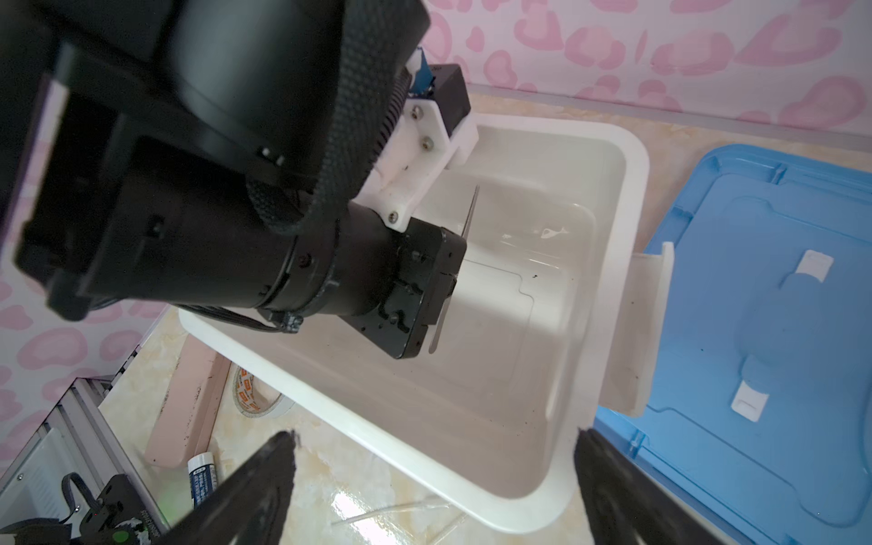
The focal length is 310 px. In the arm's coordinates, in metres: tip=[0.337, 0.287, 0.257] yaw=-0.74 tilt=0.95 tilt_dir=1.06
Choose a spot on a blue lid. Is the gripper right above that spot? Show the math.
Blue lid: pixel (761, 326)
Going straight down, the gripper lands at: (503, 434)
Gap right in the picture ≈ 0.239 m
Gap up in the picture ≈ 0.080 m
Picture right, in the arm's axes = (cos(yaw), sin(yaw)) = (cos(-0.74), sin(-0.74)) = (0.738, -0.674)
Picture up, in the arm's axes = (-sin(yaw), cos(yaw)) = (0.674, 0.738)
Move = gap right × picture right + gap up × picture up = 0.239 × (0.738, -0.674) + 0.080 × (0.674, 0.738) = (0.230, -0.102) m
Target = tip + move = (0.337, 0.287) + (0.230, -0.102) = (0.567, 0.185) m
Length of the move = √(0.230² + (-0.102)²) = 0.252 m
Lined up (within 0.02 m)? 0.252 ≥ 0.02, so no
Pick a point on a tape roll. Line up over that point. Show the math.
Tape roll: pixel (252, 405)
Going straight down, the gripper lands at: (503, 434)
Gap right in the picture ≈ -0.315 m
Gap up in the picture ≈ 0.033 m
Picture right, in the arm's axes = (cos(yaw), sin(yaw)) = (cos(-0.74), sin(-0.74)) = (0.738, -0.674)
Picture up, in the arm's axes = (-sin(yaw), cos(yaw)) = (0.674, 0.738)
Move = gap right × picture right + gap up × picture up = -0.315 × (0.738, -0.674) + 0.033 × (0.674, 0.738) = (-0.210, 0.237) m
Target = tip + move = (0.337, 0.287) + (-0.210, 0.237) = (0.127, 0.524) m
Length of the move = √((-0.210)² + 0.237²) = 0.317 m
Lined up to begin with (within 0.02 m)? 0.317 ≥ 0.02, so no
